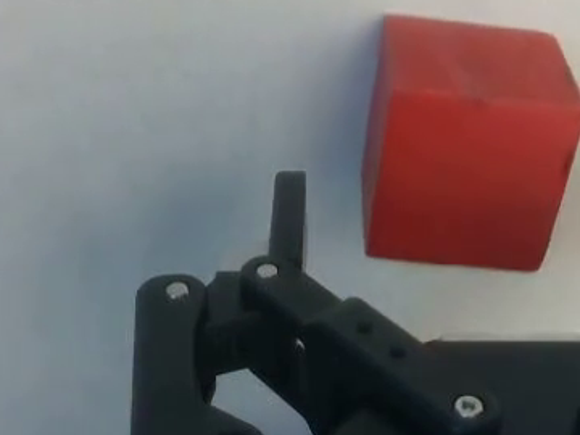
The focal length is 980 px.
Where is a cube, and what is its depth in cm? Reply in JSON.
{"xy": [472, 144], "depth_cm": 23.7}
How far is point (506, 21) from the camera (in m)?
0.270
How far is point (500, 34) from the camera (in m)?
0.265
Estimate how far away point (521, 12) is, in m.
0.268
